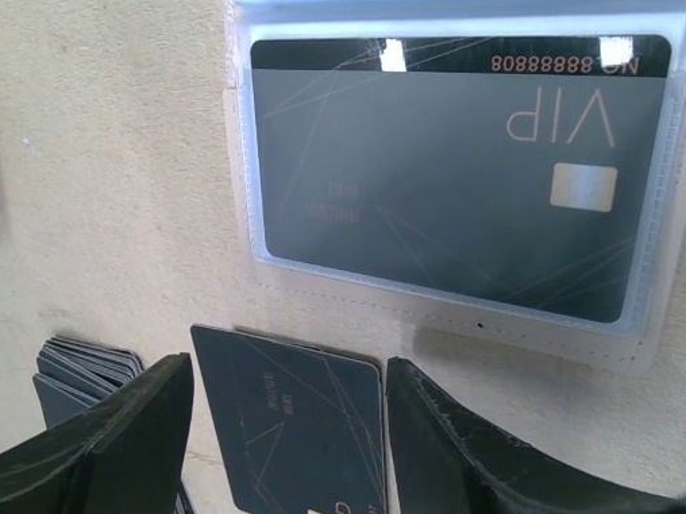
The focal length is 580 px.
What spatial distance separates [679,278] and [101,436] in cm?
11.3

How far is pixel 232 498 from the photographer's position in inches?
8.90

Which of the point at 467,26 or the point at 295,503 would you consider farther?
the point at 295,503

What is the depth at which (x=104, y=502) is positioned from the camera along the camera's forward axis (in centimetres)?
7.7

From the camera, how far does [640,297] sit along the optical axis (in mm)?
114

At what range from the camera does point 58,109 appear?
0.610ft

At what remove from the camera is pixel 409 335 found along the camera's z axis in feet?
0.514

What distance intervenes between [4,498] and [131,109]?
0.441ft

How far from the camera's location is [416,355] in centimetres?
15.9

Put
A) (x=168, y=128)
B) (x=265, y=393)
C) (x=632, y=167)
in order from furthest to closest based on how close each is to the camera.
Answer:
1. (x=265, y=393)
2. (x=168, y=128)
3. (x=632, y=167)

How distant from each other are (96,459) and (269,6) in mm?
101

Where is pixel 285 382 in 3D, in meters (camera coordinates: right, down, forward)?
(-0.019, 0.040, 0.183)

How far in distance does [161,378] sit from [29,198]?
0.441 ft

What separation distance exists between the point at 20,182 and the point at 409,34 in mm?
165

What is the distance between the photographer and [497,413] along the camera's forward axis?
0.504 ft

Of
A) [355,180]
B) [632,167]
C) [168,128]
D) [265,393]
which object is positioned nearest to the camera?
[632,167]

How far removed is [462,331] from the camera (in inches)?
5.85

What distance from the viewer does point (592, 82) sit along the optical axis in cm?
10.4

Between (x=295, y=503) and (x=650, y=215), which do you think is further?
(x=295, y=503)

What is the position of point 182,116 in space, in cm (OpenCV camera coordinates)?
(-4.5, -4.0, 16.3)

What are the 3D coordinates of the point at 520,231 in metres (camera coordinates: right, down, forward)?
(0.036, -0.005, 0.120)

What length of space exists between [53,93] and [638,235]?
17.3 centimetres

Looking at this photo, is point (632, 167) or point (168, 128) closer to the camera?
point (632, 167)
